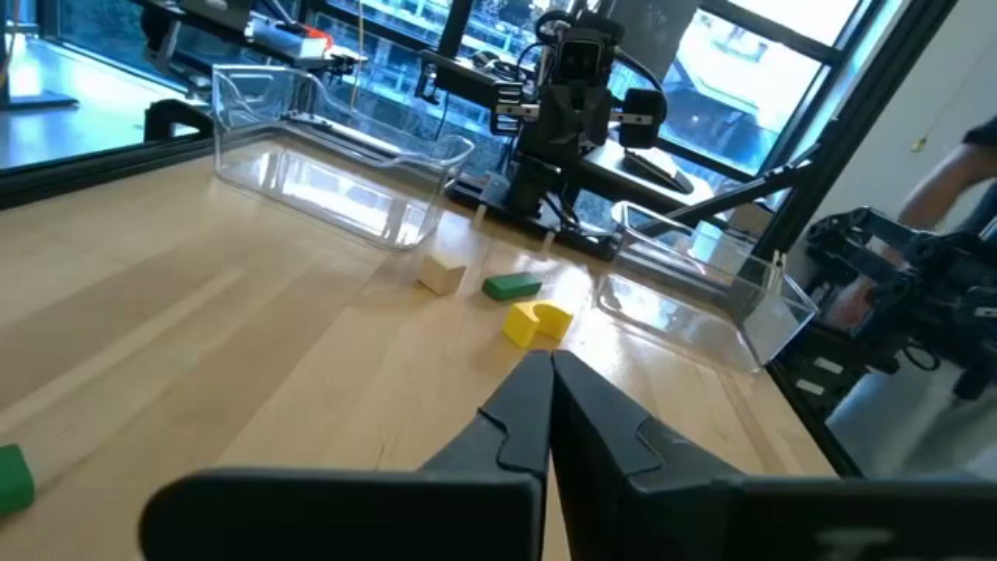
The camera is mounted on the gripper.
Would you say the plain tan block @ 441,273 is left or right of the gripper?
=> Going by the photo, left.
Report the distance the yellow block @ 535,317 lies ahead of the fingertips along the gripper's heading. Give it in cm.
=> Close to 32.5 cm.
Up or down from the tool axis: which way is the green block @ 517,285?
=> In gripper coordinates, the vertical direction toward the green block @ 517,285 is down.
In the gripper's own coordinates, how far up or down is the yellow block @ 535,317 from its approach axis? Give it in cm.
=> In the gripper frame, the vertical correction needed to align with the yellow block @ 535,317 is 12.8 cm down.
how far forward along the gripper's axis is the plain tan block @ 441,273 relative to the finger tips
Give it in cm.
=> About 36.4 cm along the axis.
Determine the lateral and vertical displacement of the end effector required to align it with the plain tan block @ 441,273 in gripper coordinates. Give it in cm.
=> You'd move 7.1 cm to the left and 10.0 cm down.
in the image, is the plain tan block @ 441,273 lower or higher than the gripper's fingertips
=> In the image, the plain tan block @ 441,273 appears higher than the gripper's fingertips.
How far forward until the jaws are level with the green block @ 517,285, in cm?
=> The green block @ 517,285: 42.0 cm.
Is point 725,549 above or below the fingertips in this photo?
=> Point 725,549 appears below the fingertips in the photo.
